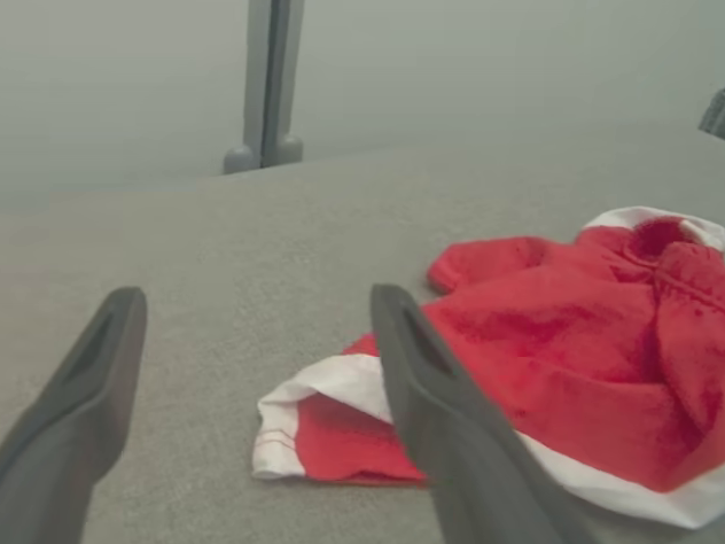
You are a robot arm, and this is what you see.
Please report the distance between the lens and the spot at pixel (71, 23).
Roughly 494 millimetres.

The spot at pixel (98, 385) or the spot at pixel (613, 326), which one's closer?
The spot at pixel (98, 385).

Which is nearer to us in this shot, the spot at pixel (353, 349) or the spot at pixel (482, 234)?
The spot at pixel (353, 349).

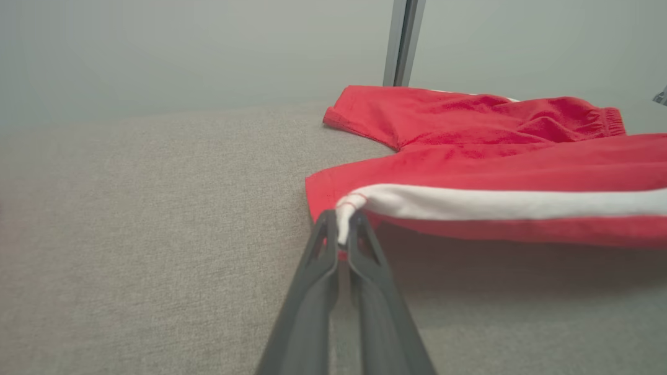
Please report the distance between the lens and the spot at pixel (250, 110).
Roughly 370 millimetres.

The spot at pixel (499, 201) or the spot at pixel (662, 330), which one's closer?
The spot at pixel (499, 201).

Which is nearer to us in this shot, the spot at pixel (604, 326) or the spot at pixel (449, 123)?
The spot at pixel (604, 326).

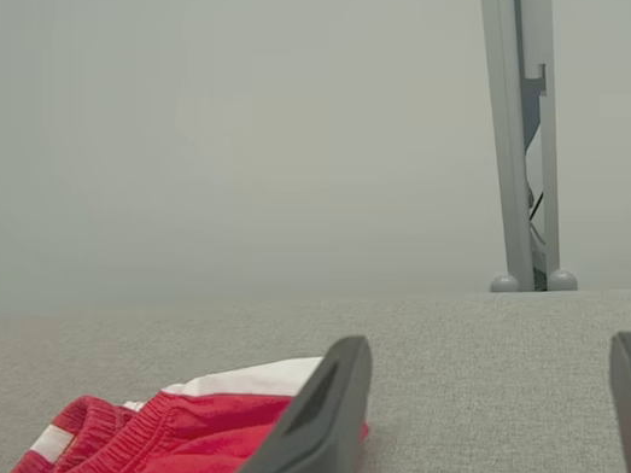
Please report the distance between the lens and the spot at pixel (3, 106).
Roughly 867 millimetres.

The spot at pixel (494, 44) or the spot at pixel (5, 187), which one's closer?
The spot at pixel (494, 44).

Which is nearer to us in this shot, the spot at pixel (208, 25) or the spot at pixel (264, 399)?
The spot at pixel (264, 399).

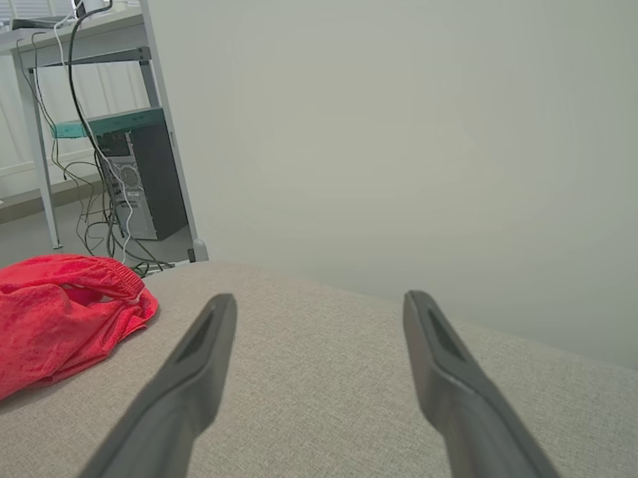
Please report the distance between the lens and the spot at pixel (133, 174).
Roughly 1414 millimetres.

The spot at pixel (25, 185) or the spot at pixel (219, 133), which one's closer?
The spot at pixel (219, 133).

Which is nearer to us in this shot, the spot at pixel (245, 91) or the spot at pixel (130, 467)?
The spot at pixel (130, 467).

